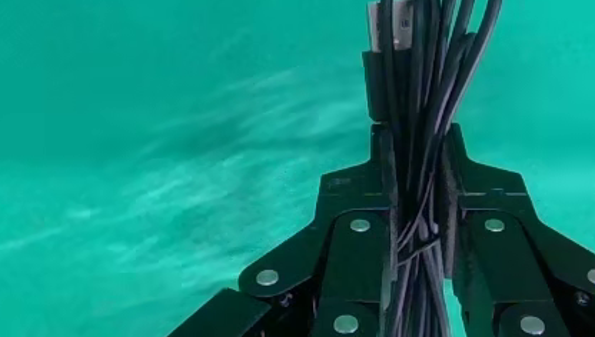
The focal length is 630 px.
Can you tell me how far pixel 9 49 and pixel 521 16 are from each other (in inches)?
7.27

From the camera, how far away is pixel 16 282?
0.234 metres

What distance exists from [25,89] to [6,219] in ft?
0.150

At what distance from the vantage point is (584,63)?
23.4cm

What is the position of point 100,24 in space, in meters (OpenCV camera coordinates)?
(-0.067, -0.050, 0.225)

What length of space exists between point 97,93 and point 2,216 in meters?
0.054

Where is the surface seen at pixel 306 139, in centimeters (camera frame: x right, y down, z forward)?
(0.4, -1.1, 23.3)

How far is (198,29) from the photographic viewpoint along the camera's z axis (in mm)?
226

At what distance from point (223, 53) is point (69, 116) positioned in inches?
2.26

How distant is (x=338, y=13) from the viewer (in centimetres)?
22.8

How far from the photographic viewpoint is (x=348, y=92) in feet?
0.758

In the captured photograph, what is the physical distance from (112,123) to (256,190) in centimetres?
5.6

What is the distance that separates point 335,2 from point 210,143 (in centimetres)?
6.9

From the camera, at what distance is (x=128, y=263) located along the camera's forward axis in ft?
0.772

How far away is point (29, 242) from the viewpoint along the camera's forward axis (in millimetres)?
233

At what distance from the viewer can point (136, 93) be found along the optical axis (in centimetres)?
22.8

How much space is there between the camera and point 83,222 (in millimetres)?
233

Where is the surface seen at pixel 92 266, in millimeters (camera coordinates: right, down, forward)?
(-72, 35, 235)
